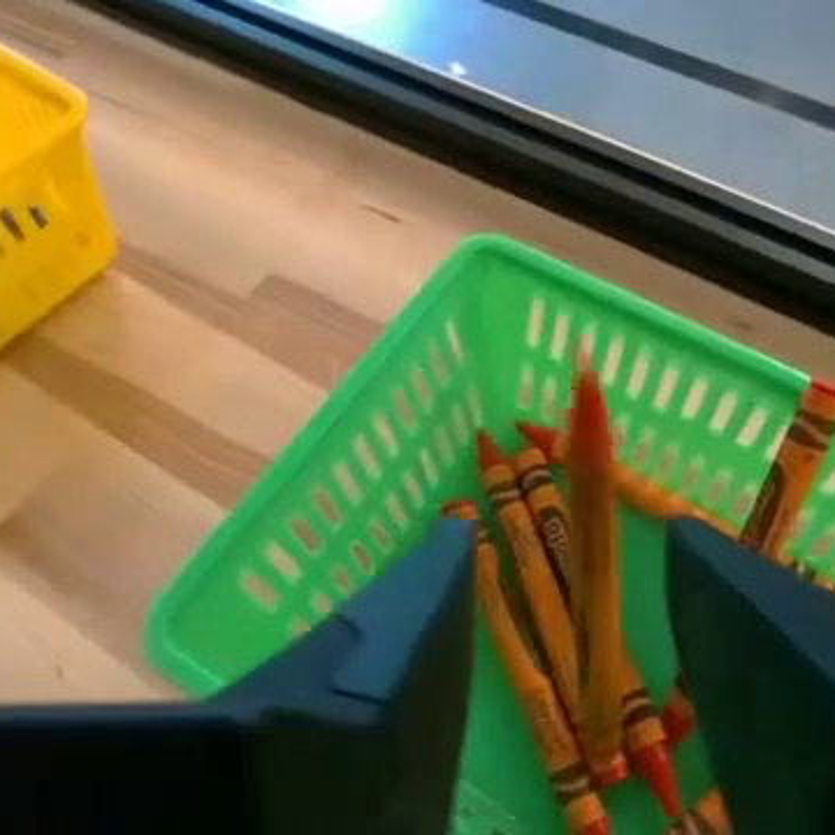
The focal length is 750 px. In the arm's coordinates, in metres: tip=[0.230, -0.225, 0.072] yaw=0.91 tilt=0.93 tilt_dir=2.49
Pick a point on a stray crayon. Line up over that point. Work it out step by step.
Stray crayon: at (576, 778)
Spot straight below the gripper: (561, 675)
Error right in the image ~ 0.002 m
Error up in the image ~ -0.021 m
Image right, in the arm's axes = (cos(yaw), sin(yaw)) = (cos(0.91), sin(0.91)) = (0.614, 0.790)
Image up, in the arm's axes = (-sin(yaw), cos(yaw)) = (-0.790, 0.614)
Move = error right * image right + error up * image up = 0.002 * (0.614, 0.790) + (-0.021) * (-0.790, 0.614) = (0.018, -0.011) m
New position = tip + move = (0.230, -0.225) + (0.018, -0.011) = (0.248, -0.236) m
Length of the move = sqrt(0.018**2 + (-0.011)**2) = 0.021 m
Lined up to begin with (within 0.02 m)? 0.021 >= 0.02, so no
